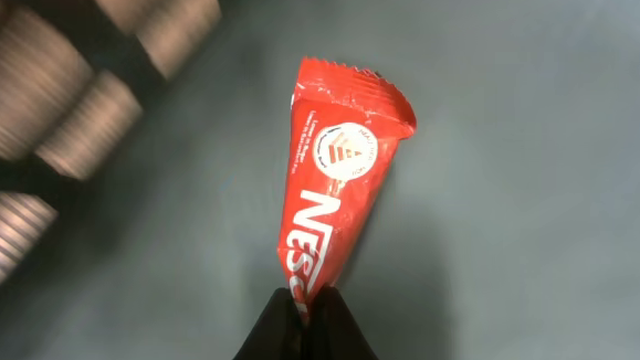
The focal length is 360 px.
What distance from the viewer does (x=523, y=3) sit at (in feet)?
0.432

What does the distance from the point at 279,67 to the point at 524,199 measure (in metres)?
0.093

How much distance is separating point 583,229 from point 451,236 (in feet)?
0.148

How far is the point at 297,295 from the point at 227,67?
77 millimetres

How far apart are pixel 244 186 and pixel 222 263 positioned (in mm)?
25

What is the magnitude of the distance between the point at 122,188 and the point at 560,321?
0.147 m

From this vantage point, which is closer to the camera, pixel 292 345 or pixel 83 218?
pixel 292 345

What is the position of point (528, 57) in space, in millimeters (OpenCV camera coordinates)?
(73, -43, 127)

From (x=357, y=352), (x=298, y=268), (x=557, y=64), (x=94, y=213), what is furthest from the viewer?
(x=557, y=64)

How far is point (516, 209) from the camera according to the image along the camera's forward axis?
0.121 metres

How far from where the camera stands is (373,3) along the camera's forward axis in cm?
12.5

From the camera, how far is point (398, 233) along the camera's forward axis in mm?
118

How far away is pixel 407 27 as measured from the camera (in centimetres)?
12.5

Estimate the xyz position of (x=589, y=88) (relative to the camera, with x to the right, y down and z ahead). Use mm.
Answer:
(94, -32, 127)

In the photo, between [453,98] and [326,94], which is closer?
[326,94]

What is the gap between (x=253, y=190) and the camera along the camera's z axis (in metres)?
0.114

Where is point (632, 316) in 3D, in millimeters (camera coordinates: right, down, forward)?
(102, 45, 119)

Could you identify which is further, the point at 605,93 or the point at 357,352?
the point at 605,93

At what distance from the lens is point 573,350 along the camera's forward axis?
0.117m

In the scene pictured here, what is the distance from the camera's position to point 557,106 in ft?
0.413

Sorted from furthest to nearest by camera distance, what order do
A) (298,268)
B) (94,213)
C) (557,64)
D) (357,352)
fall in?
1. (557,64)
2. (94,213)
3. (298,268)
4. (357,352)

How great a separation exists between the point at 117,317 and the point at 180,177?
46 millimetres

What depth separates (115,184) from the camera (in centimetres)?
10.9
